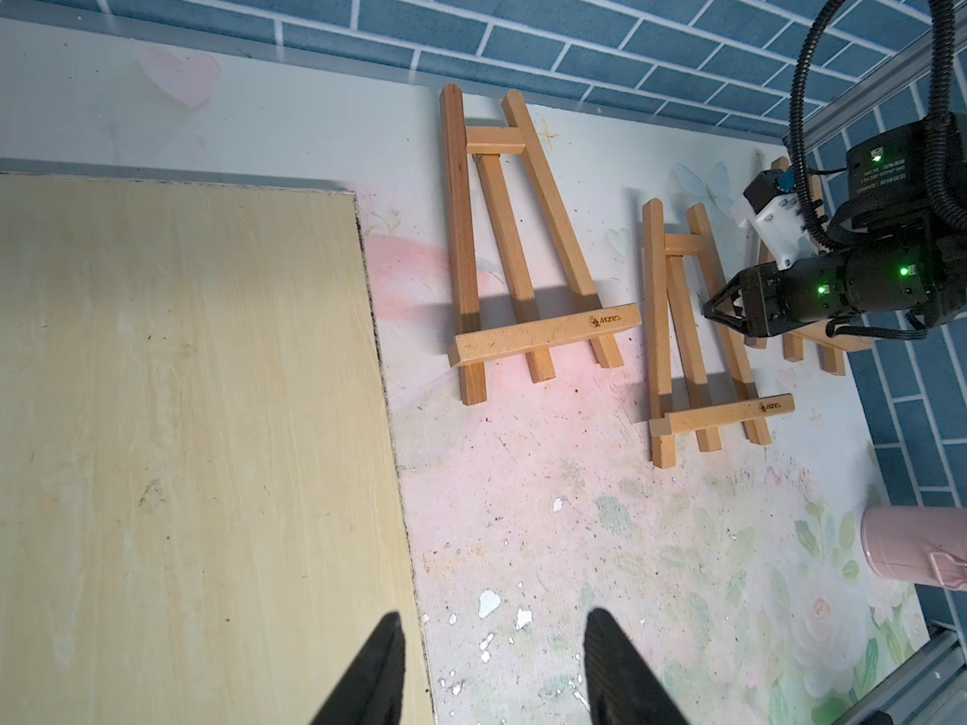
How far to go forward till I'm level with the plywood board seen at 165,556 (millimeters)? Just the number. 121
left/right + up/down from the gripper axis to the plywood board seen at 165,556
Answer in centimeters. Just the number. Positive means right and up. [-20.5, -11.8]
